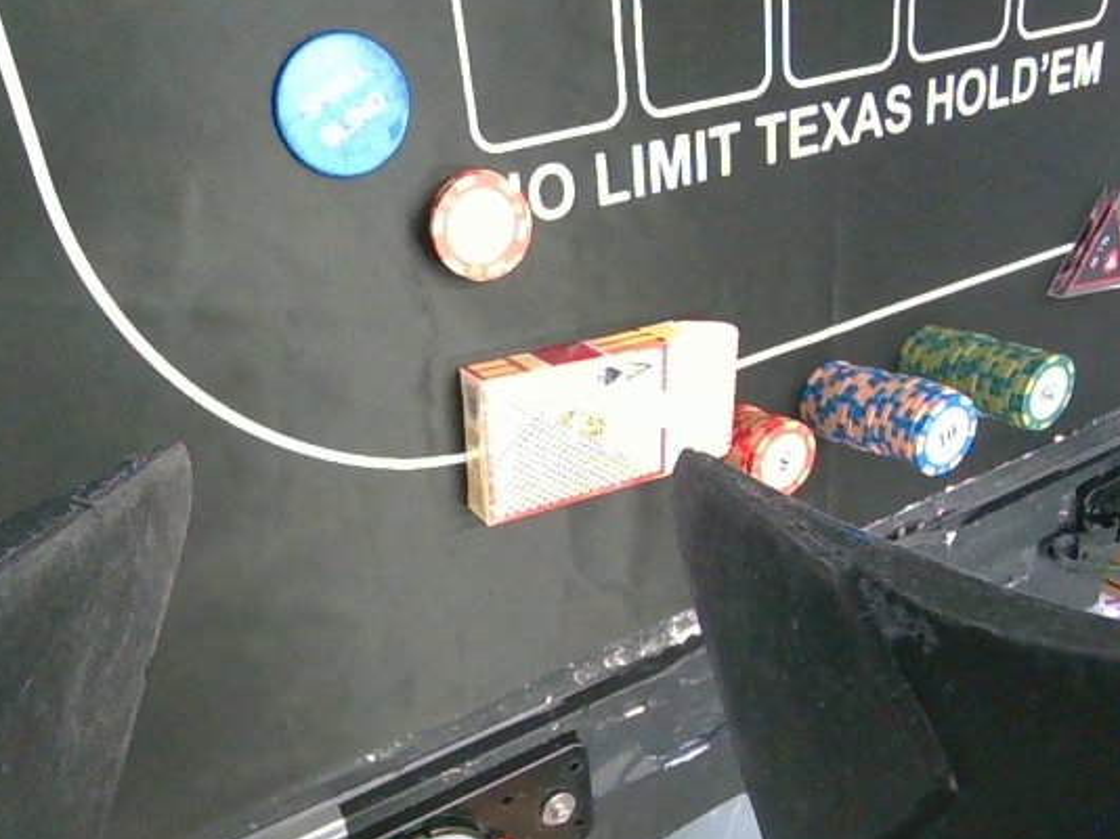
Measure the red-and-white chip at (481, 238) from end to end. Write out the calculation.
Real span ≈ 4.1 cm
Edges: (481, 170), (481, 280)
Span in the image = 280 - 170 = 110 px
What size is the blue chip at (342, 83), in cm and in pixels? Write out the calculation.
Real span ≈ 4.9 cm
Edges: (342, 32), (342, 177)
Span in the image = 177 - 32 = 145 px
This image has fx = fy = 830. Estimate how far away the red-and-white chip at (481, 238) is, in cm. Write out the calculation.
Distance from the camera = focal length · real span / span in the image = 830 · 4.1 / 110 = 30.9 cm
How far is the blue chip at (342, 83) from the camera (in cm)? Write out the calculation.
Distance from the camera = focal length · real span / span in the image = 830 · 4.9 / 145 = 28.0 cm
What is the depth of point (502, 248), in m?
0.319
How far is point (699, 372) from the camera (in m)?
0.368
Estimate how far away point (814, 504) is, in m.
0.459
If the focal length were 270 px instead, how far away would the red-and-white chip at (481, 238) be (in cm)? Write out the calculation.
Distance from the camera = focal length · real span / span in the image = 270 · 4.1 / 110 = 10.1 cm
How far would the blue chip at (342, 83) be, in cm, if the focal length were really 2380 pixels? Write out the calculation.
Distance from the camera = focal length · real span / span in the image = 2380 · 4.9 / 145 = 80.4 cm
